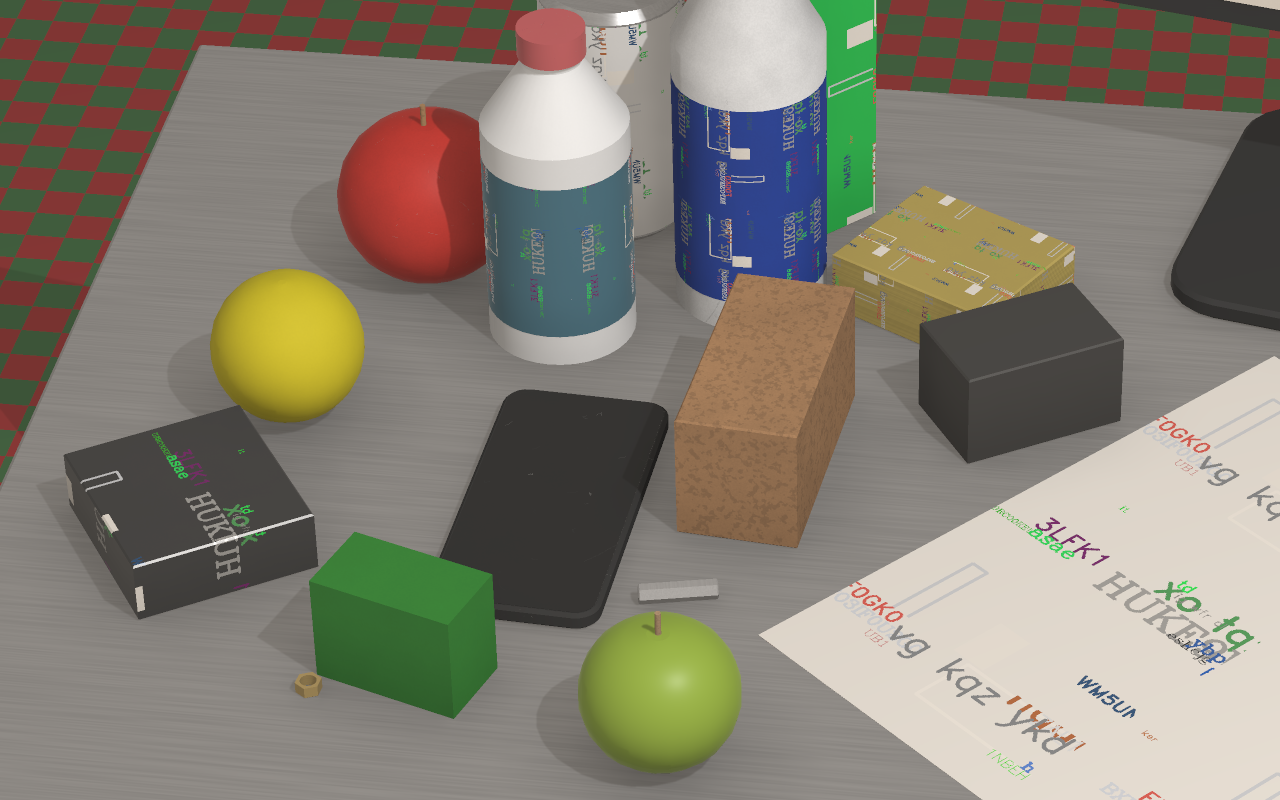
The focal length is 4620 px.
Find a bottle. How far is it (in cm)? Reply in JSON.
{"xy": [557, 200], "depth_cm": 198.7}
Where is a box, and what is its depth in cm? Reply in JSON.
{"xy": [1020, 372], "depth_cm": 195.4}
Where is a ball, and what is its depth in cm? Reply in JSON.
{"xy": [287, 345], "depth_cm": 196.4}
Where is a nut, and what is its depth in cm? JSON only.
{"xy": [310, 681], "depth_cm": 186.2}
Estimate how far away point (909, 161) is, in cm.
216.3
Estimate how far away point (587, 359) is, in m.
2.039
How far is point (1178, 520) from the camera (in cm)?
193.6
